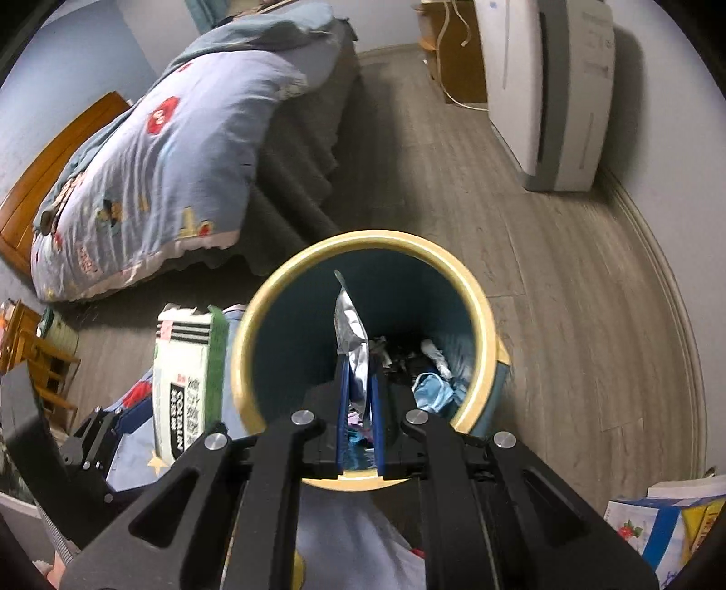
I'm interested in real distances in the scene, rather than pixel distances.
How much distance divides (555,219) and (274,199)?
631 mm

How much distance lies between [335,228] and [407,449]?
48.7 centimetres

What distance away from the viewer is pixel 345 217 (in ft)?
2.38

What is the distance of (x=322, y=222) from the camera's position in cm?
49.3

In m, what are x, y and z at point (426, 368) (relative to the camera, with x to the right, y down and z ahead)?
(0.103, 0.109, 0.408)

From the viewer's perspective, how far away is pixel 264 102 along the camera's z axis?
0.27 metres

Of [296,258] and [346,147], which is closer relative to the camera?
[296,258]

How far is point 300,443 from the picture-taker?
0.07 metres

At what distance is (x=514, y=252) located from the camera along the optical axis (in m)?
0.53

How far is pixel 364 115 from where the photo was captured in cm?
107.1

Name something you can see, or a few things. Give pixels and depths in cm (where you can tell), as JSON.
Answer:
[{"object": "box", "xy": [186, 381], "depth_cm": 16.2}, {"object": "blue face mask", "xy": [431, 393], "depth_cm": 36.5}, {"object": "white appliance", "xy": [554, 86]}, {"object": "crumpled silver blister pack", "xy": [350, 331]}, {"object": "blue cartoon quilt", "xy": [150, 173], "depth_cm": 32.4}]

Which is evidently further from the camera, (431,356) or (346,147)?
(346,147)

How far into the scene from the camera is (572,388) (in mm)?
365

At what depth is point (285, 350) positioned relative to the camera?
0.33 meters

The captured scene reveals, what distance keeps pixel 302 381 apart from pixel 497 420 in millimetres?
319

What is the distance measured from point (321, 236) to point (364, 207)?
27.3 centimetres

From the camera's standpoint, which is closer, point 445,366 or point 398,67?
point 445,366

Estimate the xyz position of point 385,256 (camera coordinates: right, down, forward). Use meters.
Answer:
(0.028, -0.046, 0.306)
